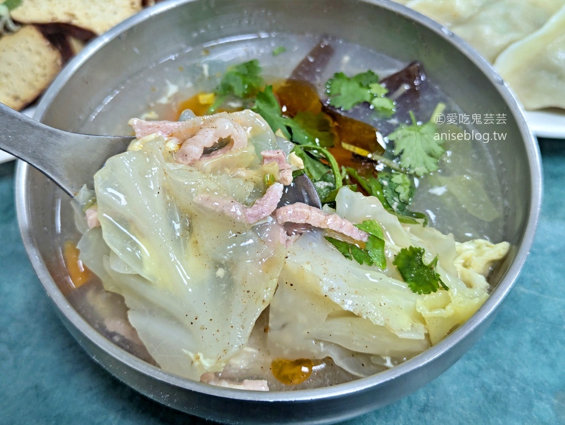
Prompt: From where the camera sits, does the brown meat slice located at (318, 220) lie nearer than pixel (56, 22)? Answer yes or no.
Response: yes

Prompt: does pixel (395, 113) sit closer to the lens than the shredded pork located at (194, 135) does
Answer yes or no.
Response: no

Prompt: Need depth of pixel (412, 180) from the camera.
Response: Estimated at 25.4 centimeters.

